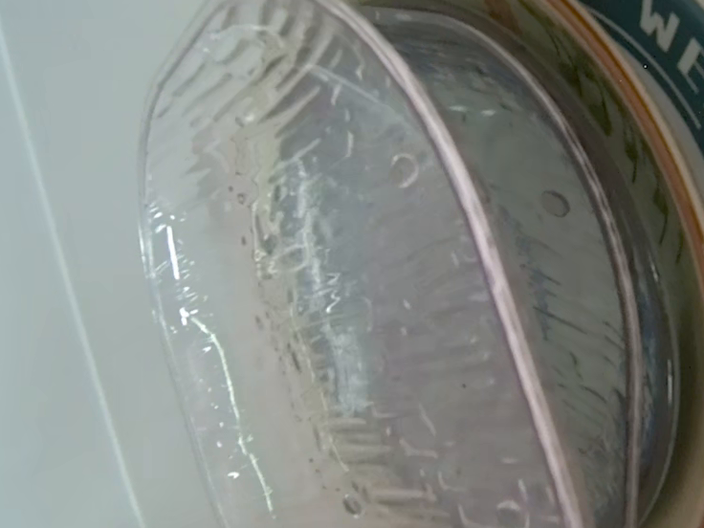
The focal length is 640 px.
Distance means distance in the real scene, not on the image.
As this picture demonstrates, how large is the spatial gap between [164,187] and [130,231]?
0.043 m

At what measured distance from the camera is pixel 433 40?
0.148m

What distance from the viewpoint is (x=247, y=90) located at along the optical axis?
167mm

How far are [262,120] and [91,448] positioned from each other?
0.130 meters

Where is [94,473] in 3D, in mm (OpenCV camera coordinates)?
(-74, 61, 249)

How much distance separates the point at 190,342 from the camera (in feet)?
0.684

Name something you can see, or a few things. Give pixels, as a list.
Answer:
- clear glass plate (329, 298)

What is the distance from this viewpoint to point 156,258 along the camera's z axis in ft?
0.685

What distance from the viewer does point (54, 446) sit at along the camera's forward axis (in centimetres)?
24.3

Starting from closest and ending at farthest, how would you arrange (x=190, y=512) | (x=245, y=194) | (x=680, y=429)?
(x=680, y=429)
(x=245, y=194)
(x=190, y=512)

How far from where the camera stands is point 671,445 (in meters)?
0.128

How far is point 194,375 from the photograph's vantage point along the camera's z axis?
20.9 cm

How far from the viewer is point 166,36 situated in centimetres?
21.9

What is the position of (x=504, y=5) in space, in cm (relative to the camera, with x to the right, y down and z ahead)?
(3.1, -5.0, 12.9)

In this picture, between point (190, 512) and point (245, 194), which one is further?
point (190, 512)

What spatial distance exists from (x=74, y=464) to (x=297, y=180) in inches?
5.14

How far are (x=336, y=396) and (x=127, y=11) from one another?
0.397 feet
